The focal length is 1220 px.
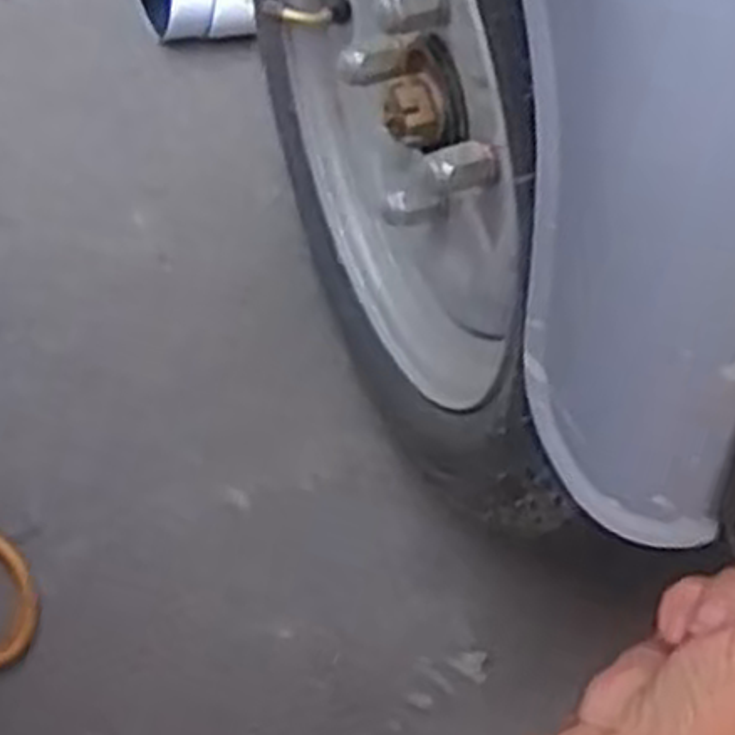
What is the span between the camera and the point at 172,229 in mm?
817

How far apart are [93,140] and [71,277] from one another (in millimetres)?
118

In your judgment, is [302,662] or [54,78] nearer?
[302,662]

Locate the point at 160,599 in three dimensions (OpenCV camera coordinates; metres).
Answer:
(-0.119, 0.134, 0.687)

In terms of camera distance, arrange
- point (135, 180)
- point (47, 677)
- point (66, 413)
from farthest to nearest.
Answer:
point (135, 180) → point (66, 413) → point (47, 677)

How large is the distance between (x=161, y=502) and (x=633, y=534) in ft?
1.176

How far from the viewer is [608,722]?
0.402 m

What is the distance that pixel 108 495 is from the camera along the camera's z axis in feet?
2.356

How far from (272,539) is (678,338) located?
381 millimetres

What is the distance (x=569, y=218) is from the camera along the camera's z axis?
15.49 inches

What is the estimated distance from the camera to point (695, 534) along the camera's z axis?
430mm

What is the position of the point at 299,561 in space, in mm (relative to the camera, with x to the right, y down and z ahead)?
(-40, 113, 707)

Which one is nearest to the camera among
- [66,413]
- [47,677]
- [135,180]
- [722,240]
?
[722,240]

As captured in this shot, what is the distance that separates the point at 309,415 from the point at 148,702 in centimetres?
20.3

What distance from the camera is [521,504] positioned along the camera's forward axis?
0.536 m

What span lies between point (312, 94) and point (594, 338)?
1.167ft

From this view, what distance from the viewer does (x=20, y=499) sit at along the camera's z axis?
27.88 inches

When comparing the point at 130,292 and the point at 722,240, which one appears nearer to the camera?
the point at 722,240

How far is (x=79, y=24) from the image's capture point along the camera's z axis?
2.990ft

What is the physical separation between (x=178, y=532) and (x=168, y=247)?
20.3 centimetres

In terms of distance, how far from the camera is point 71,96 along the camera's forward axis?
2.862 feet

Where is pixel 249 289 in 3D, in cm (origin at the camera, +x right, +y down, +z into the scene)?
(-7.7, -5.0, 79.7)

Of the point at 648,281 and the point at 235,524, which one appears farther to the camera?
the point at 235,524
